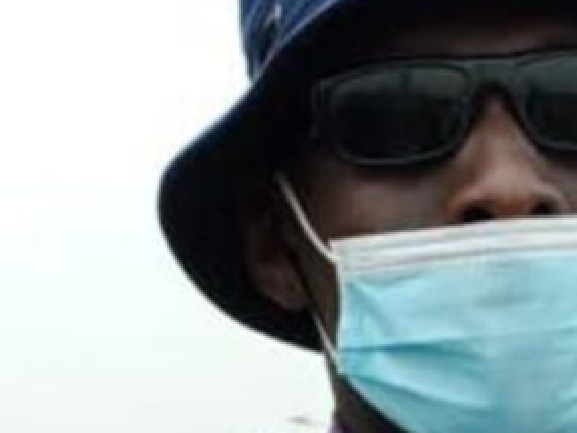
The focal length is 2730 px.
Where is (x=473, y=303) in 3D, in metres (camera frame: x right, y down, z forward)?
(0.16, 0.08, 2.37)

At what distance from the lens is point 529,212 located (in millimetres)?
2333

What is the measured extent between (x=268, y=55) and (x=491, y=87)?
25 cm

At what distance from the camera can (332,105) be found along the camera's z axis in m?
2.36

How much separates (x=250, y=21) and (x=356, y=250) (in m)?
0.29

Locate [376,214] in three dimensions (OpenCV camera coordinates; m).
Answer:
(0.08, 0.00, 2.38)

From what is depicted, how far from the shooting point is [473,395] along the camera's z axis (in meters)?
2.38

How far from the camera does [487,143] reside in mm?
2319

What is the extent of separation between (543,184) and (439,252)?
109 mm

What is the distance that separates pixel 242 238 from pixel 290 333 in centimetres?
12

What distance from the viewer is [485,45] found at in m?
2.38

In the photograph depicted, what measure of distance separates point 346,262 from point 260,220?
0.52 ft

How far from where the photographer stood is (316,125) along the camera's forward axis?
7.85ft

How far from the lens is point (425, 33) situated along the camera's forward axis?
94.0 inches

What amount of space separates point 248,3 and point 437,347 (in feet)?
1.31

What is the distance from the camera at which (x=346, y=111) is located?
2357 mm

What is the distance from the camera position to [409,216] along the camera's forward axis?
2.37m

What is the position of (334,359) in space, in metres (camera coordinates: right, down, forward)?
(0.04, 0.13, 2.47)
